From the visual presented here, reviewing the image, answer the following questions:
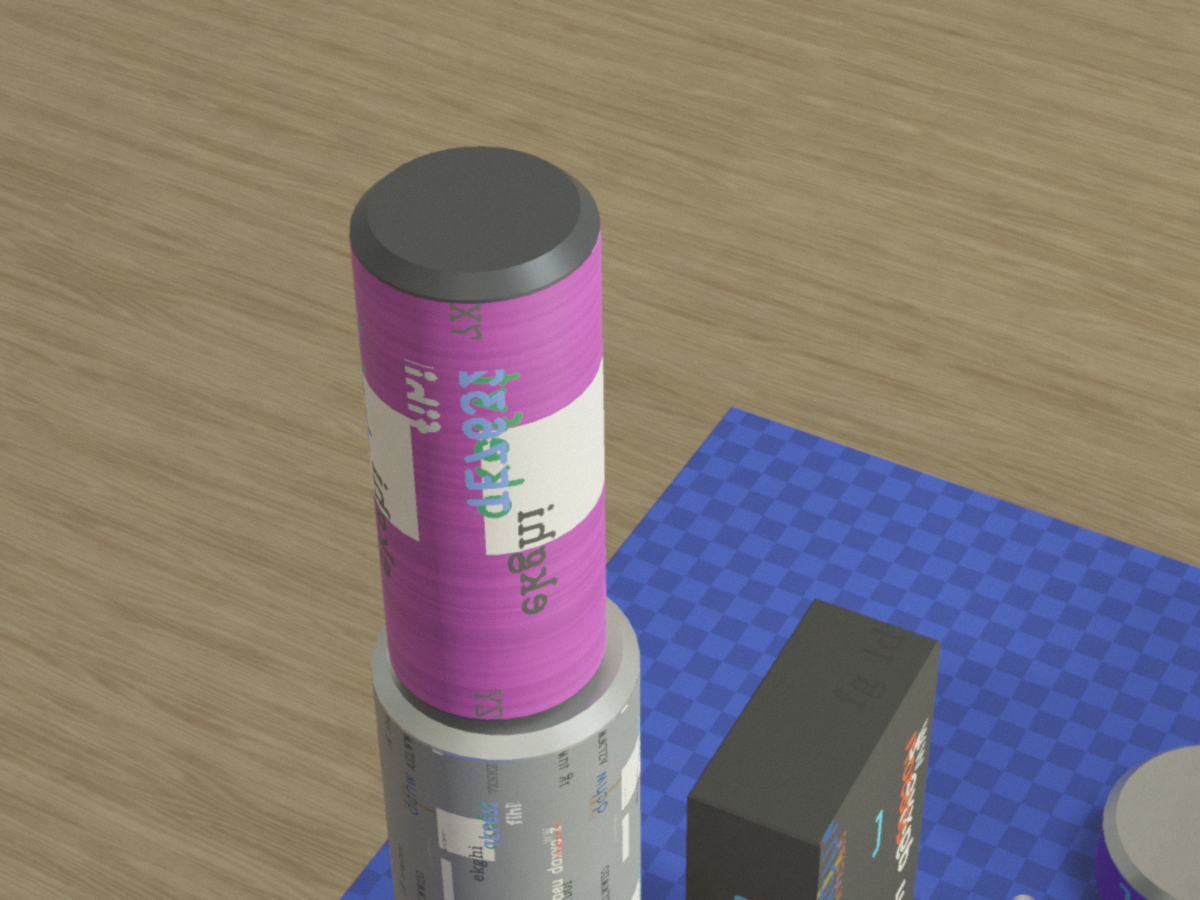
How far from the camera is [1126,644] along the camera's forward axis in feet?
3.35

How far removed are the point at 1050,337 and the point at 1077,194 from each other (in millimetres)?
236

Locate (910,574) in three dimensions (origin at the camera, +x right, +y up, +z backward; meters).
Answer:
(0.126, -0.051, -1.052)

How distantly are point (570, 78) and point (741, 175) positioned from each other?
0.25 m

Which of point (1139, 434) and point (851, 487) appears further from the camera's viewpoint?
point (1139, 434)

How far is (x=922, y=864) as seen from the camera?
939 mm

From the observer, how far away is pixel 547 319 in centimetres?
53.7

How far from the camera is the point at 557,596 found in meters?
0.59

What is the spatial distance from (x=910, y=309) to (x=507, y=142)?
1.599 feet

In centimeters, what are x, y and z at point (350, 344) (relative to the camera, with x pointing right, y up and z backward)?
(-23.6, 10.0, -245.7)

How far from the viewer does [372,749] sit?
2071mm

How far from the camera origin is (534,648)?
59.8cm

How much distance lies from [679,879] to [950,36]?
2038mm

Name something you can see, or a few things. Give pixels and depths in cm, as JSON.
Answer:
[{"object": "can", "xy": [485, 427], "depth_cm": 55.0}]

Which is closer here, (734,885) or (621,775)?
(621,775)

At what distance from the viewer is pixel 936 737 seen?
0.99 metres

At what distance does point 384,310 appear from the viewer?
539 millimetres

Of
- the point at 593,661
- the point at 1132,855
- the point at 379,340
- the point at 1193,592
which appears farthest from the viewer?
the point at 1193,592
